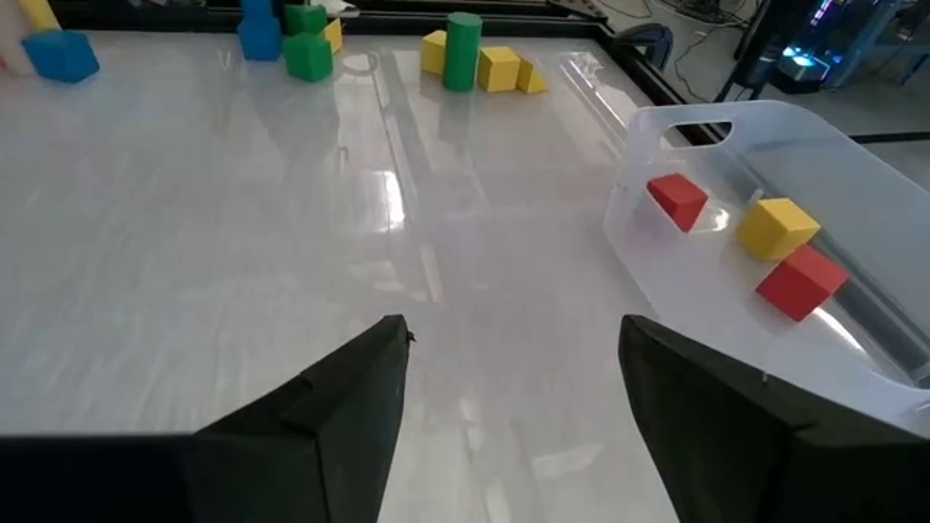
Question: Would the fingertips go beyond being level with the red block at pixel (805, 278) if the gripper moved 110 mm the way it points?
1: No
2: Yes
Answer: 1

Question: Looking at the red block at pixel (805, 278), would the yellow block at pixel (499, 60) have to come closer to the camera or go farther from it to end up there?
1: closer
2: farther
Answer: 1

Question: Someone wants to drag the yellow block at pixel (499, 60) to the yellow cube at pixel (776, 230). Do they drag it right or left in the picture?
1: left
2: right
Answer: 2

Question: For the red block at pixel (805, 278), the stationary target, which direction must the yellow block at pixel (499, 60) be moved horizontally in the image?
1: left
2: right
Answer: 2

